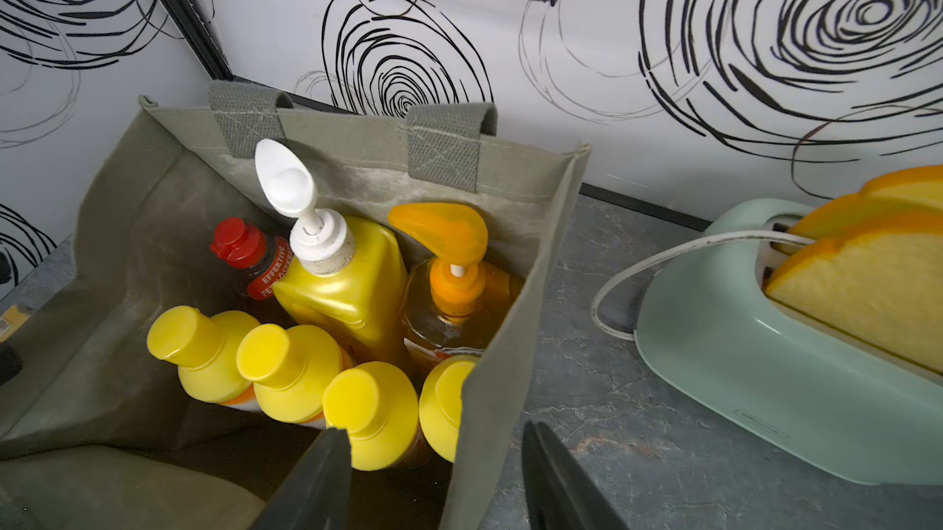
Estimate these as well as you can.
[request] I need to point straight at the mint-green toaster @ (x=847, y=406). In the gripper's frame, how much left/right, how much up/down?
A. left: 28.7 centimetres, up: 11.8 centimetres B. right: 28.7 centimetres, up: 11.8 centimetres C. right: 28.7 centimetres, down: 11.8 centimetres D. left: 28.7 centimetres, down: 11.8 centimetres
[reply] C
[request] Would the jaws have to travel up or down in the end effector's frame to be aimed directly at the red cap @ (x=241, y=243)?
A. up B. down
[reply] B
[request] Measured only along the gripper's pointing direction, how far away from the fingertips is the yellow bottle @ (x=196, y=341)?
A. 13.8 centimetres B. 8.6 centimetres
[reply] B
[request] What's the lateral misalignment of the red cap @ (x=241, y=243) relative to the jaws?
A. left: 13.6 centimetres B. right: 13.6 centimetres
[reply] A
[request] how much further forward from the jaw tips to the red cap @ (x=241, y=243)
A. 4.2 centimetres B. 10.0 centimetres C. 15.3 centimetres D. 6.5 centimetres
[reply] C
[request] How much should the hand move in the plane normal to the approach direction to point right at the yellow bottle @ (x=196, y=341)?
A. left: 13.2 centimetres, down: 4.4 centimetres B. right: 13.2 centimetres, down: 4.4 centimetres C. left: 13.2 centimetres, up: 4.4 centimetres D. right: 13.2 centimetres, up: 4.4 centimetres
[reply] A
